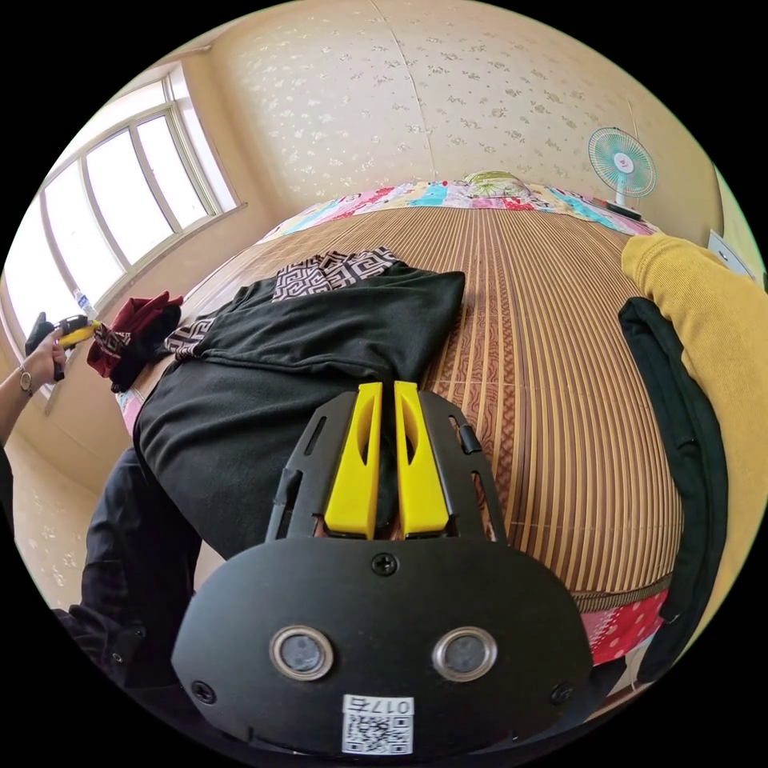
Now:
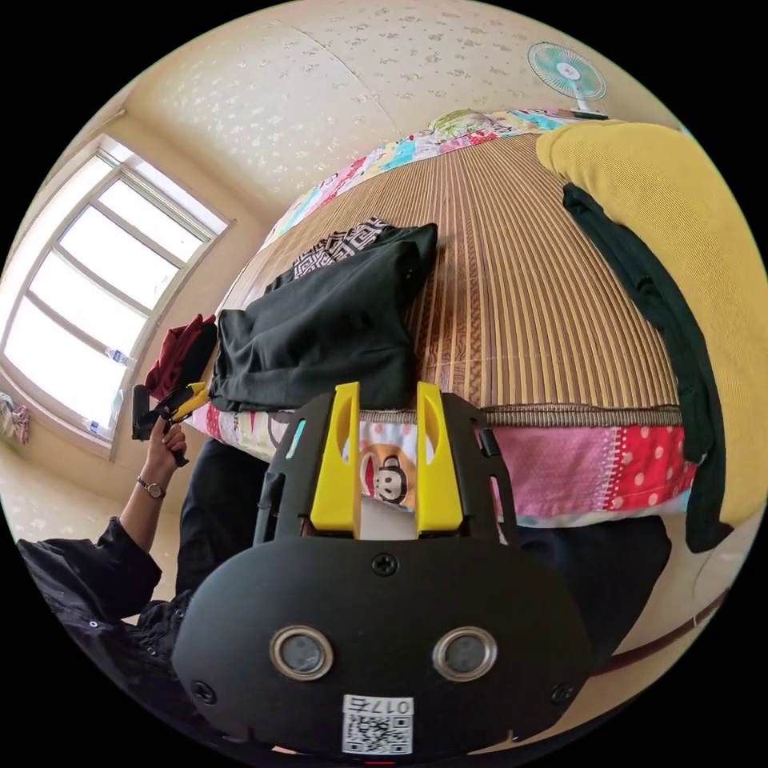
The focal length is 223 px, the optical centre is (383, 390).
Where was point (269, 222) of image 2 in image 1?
[276, 218]
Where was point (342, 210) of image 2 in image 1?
[354, 232]
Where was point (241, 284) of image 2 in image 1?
[223, 273]
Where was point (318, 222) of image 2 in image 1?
[323, 236]
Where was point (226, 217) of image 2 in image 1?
[238, 197]
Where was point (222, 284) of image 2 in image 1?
[207, 265]
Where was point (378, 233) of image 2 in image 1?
[387, 266]
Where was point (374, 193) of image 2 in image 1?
[393, 223]
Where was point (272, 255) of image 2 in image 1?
[265, 254]
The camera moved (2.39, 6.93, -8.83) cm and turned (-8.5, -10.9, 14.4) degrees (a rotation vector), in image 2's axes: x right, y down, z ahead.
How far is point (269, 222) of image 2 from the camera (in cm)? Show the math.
Same point in image 1: (276, 218)
Lens distortion: too large to triangulate
Depth by eye ≈ 172.0 cm
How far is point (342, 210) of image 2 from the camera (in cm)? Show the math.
Same point in image 1: (354, 232)
Lens distortion: too large to triangulate
Depth by eye ≈ 64.8 cm
